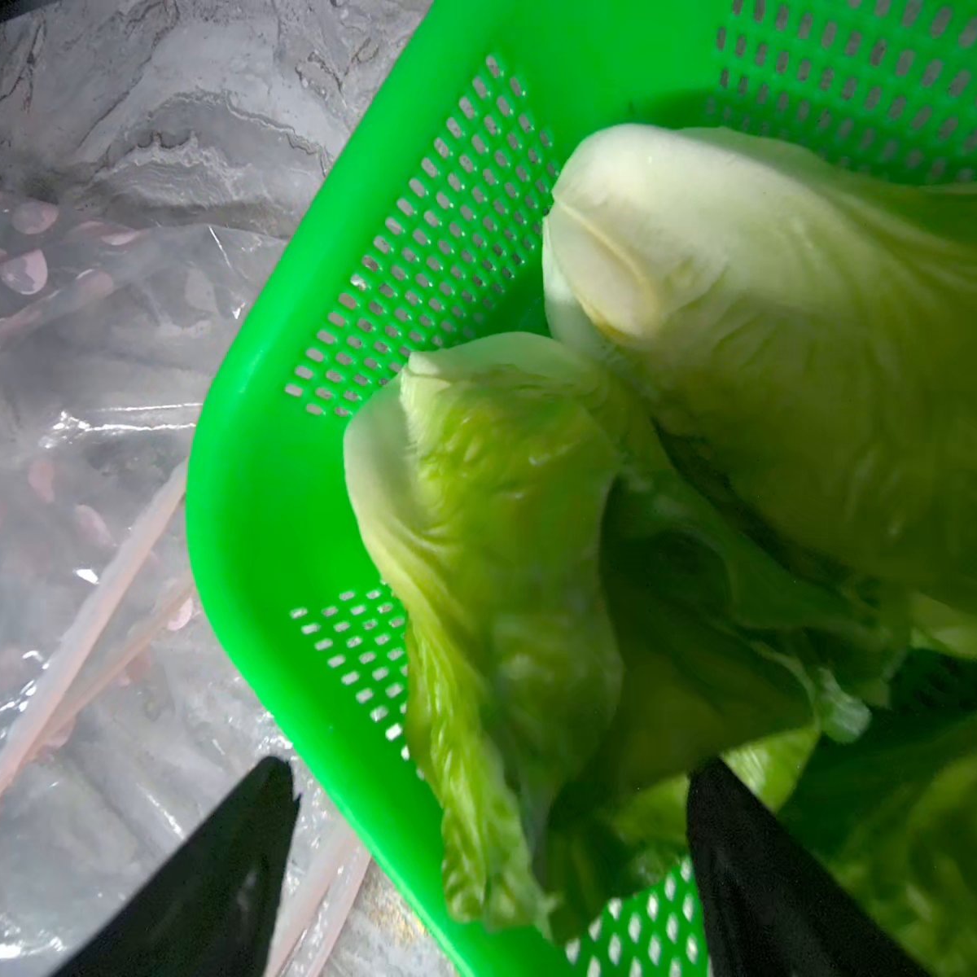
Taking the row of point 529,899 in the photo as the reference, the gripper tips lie above it.
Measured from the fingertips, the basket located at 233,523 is 12.7 cm away.
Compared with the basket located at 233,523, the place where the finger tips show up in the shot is lower.
